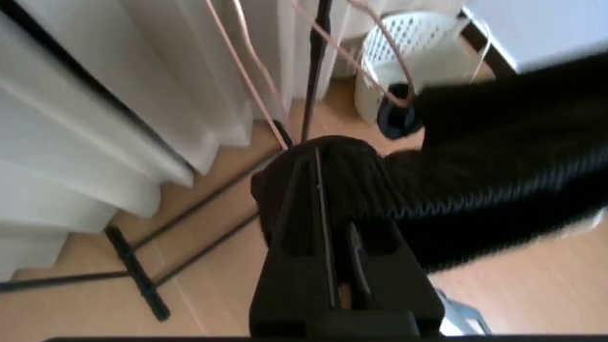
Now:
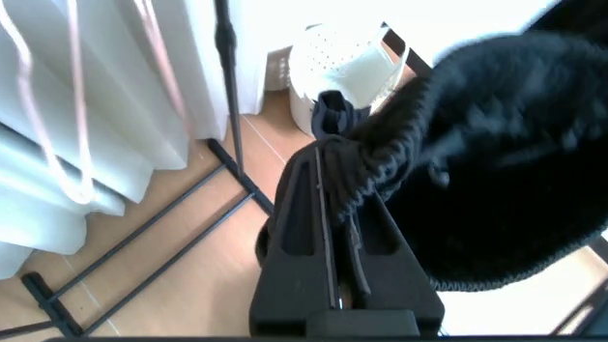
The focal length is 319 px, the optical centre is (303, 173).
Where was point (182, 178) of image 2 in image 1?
[245, 156]
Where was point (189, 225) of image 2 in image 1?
[249, 202]
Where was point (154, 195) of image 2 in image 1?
[219, 170]
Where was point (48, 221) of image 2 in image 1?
[132, 185]
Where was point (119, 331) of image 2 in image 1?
[182, 290]
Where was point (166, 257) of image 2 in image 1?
[226, 229]
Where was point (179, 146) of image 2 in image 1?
[246, 125]
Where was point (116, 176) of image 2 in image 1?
[191, 150]
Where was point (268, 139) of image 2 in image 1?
[329, 126]
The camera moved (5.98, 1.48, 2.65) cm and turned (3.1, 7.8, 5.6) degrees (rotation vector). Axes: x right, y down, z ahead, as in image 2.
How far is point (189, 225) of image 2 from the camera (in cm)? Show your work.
In image 1: (249, 202)
Lens distortion: small
With the camera's turn undone = (249, 202) rotated by (-3.1, -7.8, -5.6) degrees = (207, 228)
Shift in x = 207 − 189 = 18 px
Pixels from centre = 207 − 303 = -96 px
Depth = (focal length × move right − pixels from centre × move ahead) ÷ shift = (319 × 5.98 − (-96) × 2.65) ÷ 18 = (1907.62 − (-254.4)) ÷ 18 = 2162.02 ÷ 18 = 120.1 cm
